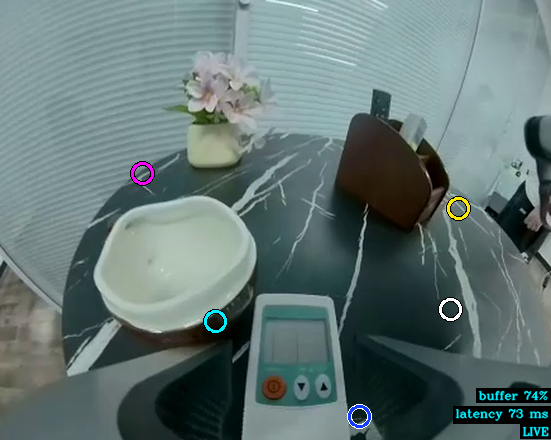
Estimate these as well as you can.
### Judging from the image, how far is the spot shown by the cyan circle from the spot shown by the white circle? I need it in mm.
It's about 215 millimeters.

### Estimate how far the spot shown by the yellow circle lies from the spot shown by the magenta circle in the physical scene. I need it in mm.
Around 656 millimeters, point to point.

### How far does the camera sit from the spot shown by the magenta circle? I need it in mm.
Around 344 millimeters.

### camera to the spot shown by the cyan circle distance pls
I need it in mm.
87 millimeters from the camera.

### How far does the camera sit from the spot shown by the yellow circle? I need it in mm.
310 millimeters from the camera.

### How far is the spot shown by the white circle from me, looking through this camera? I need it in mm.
It's roughly 131 millimeters from the lens.

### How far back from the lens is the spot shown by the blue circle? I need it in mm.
Close to 76 millimeters.

